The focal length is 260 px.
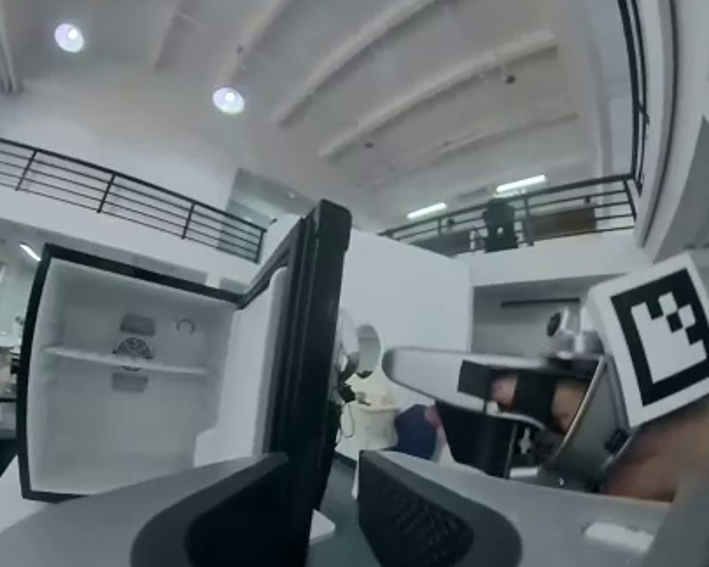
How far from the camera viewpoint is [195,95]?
13.745 feet

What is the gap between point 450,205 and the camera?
20.467 feet

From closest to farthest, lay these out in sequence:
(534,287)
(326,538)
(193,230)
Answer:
(326,538)
(534,287)
(193,230)

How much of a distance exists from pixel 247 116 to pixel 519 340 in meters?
6.57

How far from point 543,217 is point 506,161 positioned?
2.48 meters

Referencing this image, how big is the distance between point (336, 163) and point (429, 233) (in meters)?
3.00

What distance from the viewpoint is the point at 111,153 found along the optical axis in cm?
322.2

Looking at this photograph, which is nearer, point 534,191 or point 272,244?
point 534,191

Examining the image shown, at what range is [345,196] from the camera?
257.09 inches

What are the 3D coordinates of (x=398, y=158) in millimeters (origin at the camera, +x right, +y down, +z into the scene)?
(990, -2798, 5735)

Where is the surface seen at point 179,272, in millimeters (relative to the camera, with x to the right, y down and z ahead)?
(-2979, -263, 4002)

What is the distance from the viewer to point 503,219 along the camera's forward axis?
3.89 m

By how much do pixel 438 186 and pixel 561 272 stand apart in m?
3.89

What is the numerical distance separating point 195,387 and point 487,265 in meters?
3.80

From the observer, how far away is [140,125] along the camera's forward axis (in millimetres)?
3548

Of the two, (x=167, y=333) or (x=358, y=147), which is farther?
(x=358, y=147)

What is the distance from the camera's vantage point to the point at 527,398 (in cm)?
12.3

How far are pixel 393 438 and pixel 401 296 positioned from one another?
1.34m

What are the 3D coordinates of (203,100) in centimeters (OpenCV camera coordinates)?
(-285.4, -373.0, 432.1)

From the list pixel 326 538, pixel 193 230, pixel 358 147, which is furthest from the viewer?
pixel 358 147

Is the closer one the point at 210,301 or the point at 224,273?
the point at 210,301

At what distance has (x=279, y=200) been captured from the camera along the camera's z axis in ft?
18.62

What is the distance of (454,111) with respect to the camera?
14.971ft
